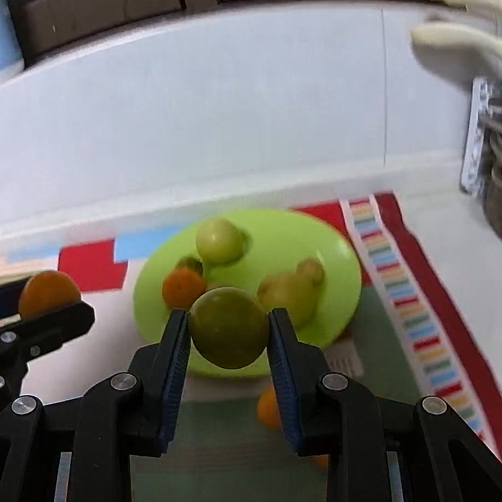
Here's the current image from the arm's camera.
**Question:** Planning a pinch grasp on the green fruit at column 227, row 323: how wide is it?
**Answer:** approximately 1.1 inches

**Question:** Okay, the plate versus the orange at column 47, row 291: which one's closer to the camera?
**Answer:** the orange

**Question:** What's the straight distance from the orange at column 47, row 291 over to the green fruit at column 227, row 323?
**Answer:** approximately 3.7 inches

